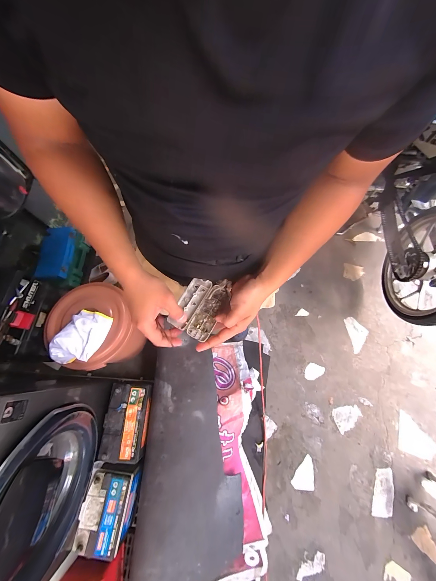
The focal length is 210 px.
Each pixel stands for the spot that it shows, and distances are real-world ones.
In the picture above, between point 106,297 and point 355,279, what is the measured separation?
1.48 m

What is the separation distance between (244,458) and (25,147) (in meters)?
1.33

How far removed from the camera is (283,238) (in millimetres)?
375

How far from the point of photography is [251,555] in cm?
92.5

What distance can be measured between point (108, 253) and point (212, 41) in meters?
0.28

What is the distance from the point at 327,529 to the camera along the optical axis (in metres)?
0.96

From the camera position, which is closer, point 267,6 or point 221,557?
point 267,6

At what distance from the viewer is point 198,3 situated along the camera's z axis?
0.443 ft

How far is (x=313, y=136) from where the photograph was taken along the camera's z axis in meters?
0.18

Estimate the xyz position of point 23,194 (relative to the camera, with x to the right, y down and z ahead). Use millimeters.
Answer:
(-731, -363, 801)

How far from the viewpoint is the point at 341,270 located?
4.667ft

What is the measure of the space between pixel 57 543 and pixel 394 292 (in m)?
1.73

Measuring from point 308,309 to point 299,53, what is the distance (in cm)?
132.4

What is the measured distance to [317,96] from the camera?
0.534 ft

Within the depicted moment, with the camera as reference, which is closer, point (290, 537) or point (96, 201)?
point (96, 201)

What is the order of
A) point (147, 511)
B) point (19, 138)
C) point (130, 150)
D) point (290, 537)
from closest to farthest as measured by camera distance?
1. point (130, 150)
2. point (19, 138)
3. point (147, 511)
4. point (290, 537)

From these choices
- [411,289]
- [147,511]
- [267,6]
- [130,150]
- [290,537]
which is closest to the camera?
[267,6]

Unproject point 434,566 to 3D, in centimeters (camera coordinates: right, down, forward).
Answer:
(91.5, 117.0, 90.0)

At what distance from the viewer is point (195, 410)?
2.969 feet

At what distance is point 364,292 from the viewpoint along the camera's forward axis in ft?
4.55

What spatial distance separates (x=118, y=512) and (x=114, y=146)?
1213 mm

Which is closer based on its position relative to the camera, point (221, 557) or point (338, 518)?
point (221, 557)

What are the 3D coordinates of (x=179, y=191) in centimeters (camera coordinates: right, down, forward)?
(-4.6, -11.9, 25.5)
